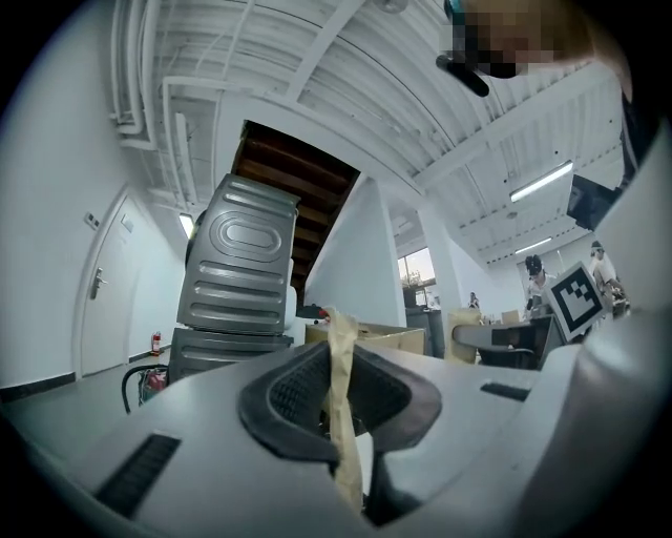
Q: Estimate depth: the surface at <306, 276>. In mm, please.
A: 2333
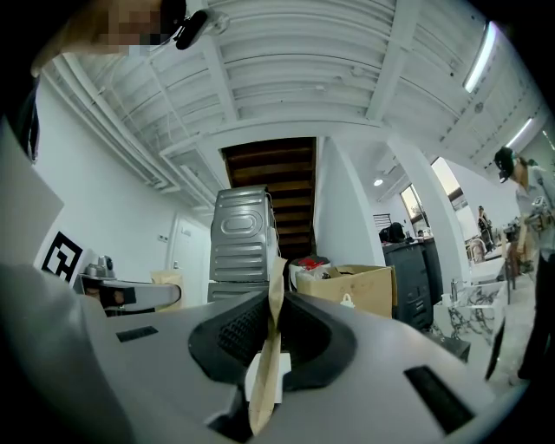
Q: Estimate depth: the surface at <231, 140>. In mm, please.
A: 1332
